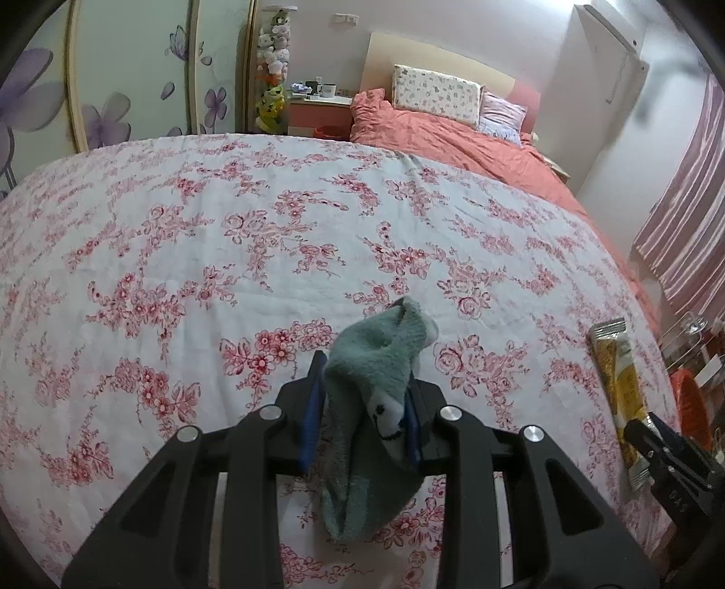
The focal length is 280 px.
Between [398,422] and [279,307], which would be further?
[279,307]

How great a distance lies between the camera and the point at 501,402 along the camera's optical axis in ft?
0.425

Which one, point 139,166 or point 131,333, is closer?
point 131,333

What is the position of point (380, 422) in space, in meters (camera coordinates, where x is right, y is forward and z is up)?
(0.006, 0.083, -0.041)

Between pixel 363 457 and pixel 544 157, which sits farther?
pixel 544 157

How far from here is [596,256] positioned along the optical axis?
0.283 m

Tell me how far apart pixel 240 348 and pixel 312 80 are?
2.182 metres

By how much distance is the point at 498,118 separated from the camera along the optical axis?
159.6 cm

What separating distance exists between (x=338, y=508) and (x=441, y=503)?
1.78 inches

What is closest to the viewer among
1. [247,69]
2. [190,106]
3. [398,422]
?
[398,422]

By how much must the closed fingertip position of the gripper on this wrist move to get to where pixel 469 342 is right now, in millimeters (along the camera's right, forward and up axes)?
(63, 21, 8)

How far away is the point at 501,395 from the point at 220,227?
20.7 centimetres

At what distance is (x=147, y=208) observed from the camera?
17.5 centimetres

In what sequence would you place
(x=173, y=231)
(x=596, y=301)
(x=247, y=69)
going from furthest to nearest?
(x=247, y=69), (x=596, y=301), (x=173, y=231)

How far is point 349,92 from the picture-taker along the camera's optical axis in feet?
5.443

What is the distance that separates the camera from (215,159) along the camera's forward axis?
0.238 m

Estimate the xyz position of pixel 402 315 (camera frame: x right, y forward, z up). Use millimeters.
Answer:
(16, 108, -8)

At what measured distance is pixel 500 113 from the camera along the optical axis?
1584 millimetres

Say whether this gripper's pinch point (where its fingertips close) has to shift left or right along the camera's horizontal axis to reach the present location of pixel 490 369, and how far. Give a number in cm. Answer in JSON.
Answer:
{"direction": "right", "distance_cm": 7.4}

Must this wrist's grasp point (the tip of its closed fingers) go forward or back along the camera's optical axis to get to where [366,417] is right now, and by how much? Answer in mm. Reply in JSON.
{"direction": "back", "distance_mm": 36}

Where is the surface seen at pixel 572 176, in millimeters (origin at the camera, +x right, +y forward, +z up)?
(2246, 2108, 1266)

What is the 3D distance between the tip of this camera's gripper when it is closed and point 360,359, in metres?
0.040

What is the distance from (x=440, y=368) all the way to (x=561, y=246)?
249 millimetres

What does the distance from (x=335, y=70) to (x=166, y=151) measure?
1.942m

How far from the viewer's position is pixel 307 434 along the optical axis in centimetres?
7.2

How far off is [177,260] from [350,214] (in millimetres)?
130

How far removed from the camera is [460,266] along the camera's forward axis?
0.193 meters
